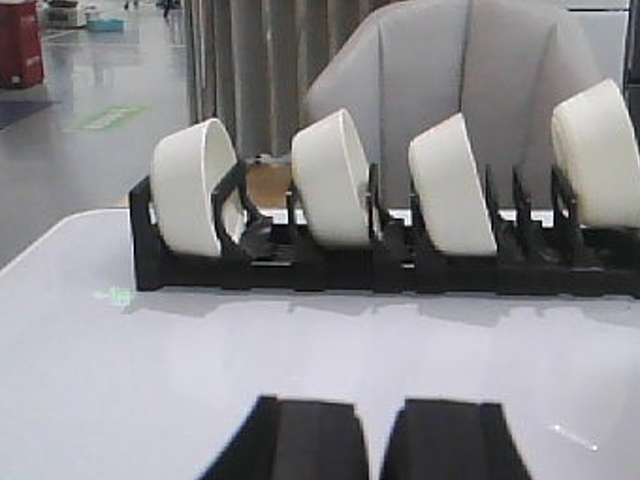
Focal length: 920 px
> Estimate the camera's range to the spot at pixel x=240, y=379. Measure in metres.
Roughly 0.58 metres.
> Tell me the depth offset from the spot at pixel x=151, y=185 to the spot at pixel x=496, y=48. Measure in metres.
Roughly 0.82 metres.
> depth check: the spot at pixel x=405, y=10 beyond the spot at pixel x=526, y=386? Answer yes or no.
Yes.
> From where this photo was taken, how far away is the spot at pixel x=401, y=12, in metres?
Roughly 1.58 metres.
